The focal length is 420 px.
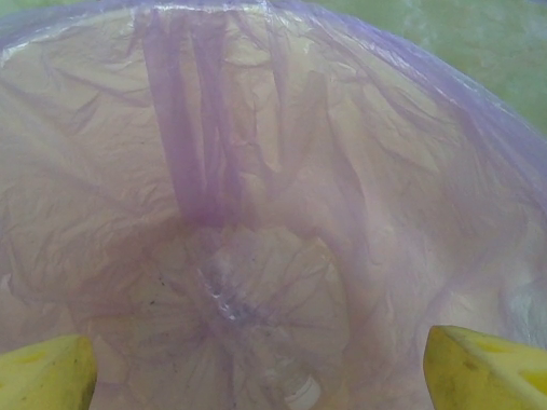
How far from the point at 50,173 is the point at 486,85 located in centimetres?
44.6

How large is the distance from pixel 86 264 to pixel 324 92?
0.22m

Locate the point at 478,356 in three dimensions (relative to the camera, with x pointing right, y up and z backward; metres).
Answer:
(0.037, -0.027, -0.078)

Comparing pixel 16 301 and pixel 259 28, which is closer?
pixel 259 28

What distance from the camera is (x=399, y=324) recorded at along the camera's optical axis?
0.28m

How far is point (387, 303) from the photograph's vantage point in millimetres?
291

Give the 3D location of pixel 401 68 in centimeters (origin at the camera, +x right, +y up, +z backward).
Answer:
(4.2, 4.4, -13.6)

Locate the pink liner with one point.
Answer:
(228,142)

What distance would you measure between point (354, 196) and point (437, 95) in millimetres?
114

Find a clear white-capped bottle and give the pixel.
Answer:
[297,392]

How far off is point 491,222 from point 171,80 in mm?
136

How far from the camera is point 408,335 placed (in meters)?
0.27

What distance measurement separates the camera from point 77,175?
219mm

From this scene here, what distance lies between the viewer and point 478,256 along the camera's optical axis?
0.17m

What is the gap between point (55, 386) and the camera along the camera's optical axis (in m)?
0.08

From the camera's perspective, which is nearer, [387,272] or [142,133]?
[142,133]

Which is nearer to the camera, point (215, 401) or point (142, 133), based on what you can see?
point (142, 133)

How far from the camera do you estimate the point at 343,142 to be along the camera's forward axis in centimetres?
20.0

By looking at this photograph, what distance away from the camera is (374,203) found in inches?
9.14
